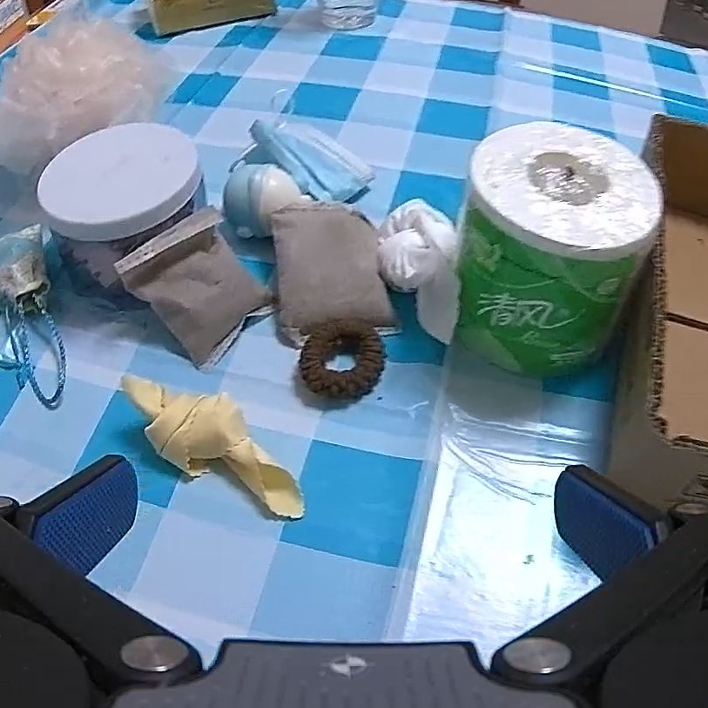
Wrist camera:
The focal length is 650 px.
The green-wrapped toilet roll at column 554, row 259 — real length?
Measured along its longest side, the green-wrapped toilet roll at column 554, row 259 is about 133 millimeters.

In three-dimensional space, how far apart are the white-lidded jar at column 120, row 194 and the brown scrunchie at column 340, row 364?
The segment joining the white-lidded jar at column 120, row 194 and the brown scrunchie at column 340, row 364 has a length of 149 millimeters.

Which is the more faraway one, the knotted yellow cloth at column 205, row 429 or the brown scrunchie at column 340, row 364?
Of the two, the knotted yellow cloth at column 205, row 429 and the brown scrunchie at column 340, row 364, the farther is the brown scrunchie.

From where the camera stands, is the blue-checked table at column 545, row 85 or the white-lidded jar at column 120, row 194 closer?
Between the blue-checked table at column 545, row 85 and the white-lidded jar at column 120, row 194, the lens is nearest to the white-lidded jar.

